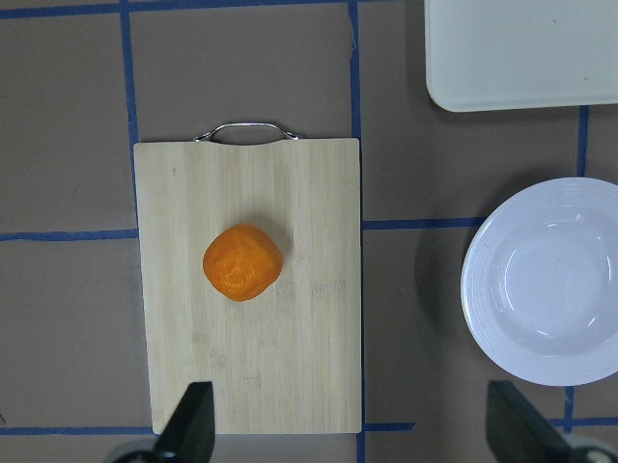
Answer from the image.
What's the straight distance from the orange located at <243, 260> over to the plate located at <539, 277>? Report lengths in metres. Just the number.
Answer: 0.322
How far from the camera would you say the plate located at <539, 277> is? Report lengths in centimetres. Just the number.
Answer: 49.1
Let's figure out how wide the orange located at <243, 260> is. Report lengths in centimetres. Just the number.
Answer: 7.3
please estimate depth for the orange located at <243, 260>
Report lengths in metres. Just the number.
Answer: 0.425
